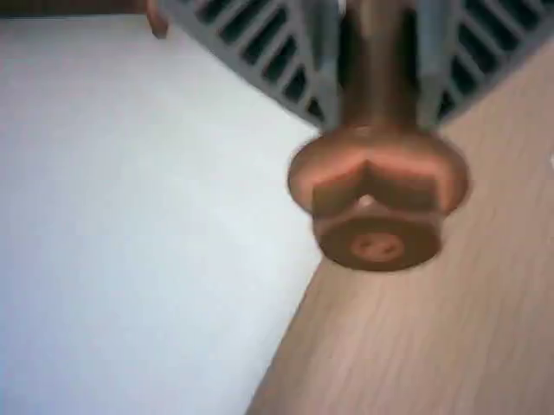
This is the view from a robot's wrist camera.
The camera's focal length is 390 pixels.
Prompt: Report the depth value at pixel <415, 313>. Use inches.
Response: 8.3 in from the camera.

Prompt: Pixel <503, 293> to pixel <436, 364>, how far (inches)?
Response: About 2.1 in.

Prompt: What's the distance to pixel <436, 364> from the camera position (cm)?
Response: Approximately 21.4 cm.

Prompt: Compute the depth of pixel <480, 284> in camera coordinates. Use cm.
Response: It's about 19.4 cm away.

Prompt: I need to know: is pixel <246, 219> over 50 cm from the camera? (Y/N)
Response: N

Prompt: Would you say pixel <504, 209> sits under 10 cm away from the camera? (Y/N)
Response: N

